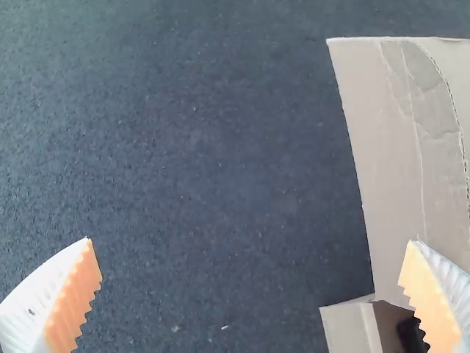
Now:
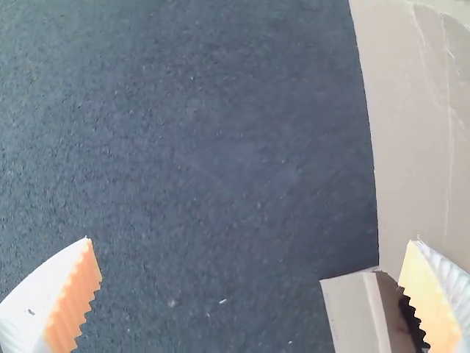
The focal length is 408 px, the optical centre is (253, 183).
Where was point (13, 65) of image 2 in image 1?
[17, 89]
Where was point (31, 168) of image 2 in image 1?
[36, 193]
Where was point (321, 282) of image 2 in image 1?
[320, 309]
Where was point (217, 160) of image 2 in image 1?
[219, 191]
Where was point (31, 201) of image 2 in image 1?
[36, 227]
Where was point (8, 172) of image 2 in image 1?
[13, 197]
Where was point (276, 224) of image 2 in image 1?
[277, 253]
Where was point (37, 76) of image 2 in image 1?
[41, 103]
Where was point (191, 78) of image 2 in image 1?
[193, 109]
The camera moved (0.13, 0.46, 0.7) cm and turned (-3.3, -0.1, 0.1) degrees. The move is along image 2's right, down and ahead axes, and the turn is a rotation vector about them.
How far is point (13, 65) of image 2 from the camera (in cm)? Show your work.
Same point in image 1: (17, 89)
Lens distortion: too large to triangulate
Depth by eye ≈ 28.5 cm
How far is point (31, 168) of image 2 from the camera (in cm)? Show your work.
Same point in image 1: (36, 193)
Lens distortion: too large to triangulate
Depth by eye ≈ 26.1 cm
